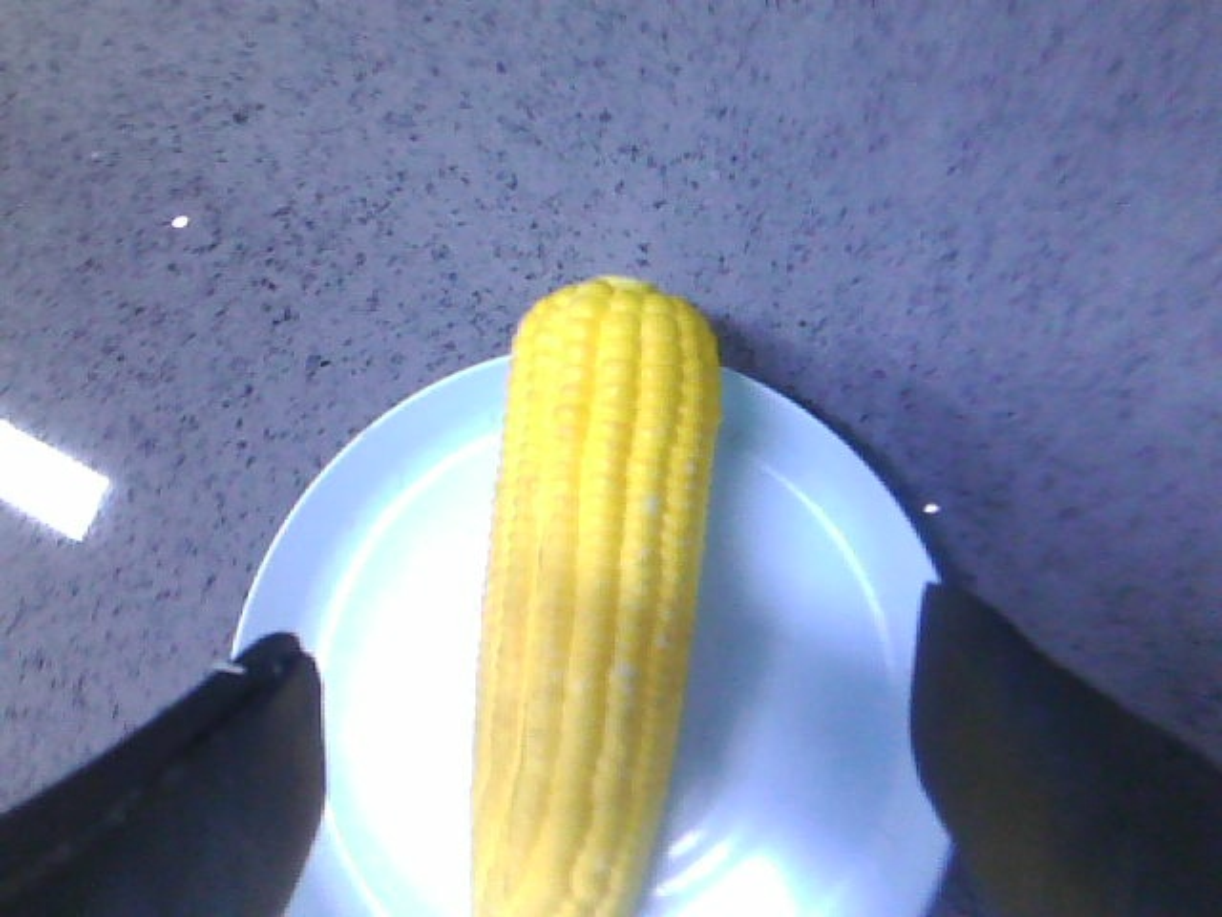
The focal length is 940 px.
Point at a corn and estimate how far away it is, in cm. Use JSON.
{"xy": [613, 415], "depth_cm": 19.4}
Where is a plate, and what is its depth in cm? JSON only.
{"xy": [799, 812], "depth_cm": 22.4}
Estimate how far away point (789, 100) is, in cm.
27.0
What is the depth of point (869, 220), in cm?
25.7
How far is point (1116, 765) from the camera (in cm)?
7.9
